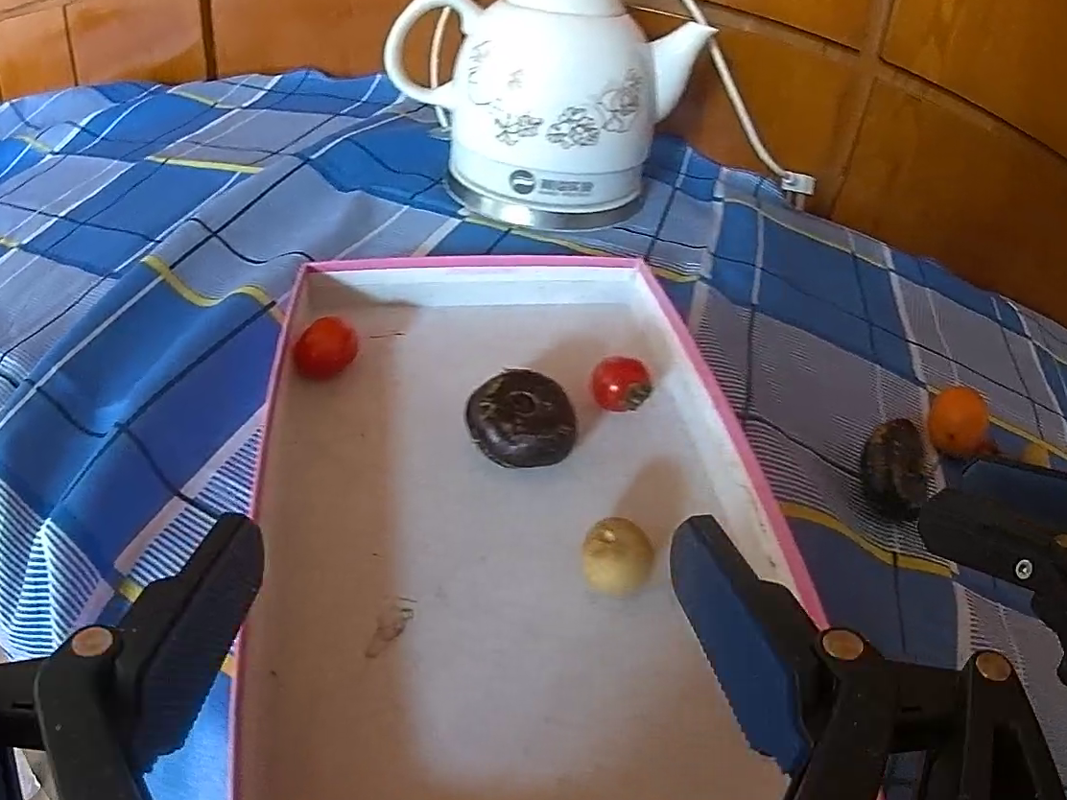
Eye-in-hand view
> Ranked by vertical place in the image, with rank 1 nearest the top edge, which of the red fruit at x=622, y=383 or the white kettle has the lower-numbered rank?
the white kettle
> If the robot collected items in top-down order as shown in the photo, which of the dark brown wrinkled fruit at x=520, y=417 or the white kettle would be collected earlier?
the white kettle
> Does the white kettle miss out on being the less distant of it and the dark brown wrinkled fruit at x=520, y=417 from the lens?
yes
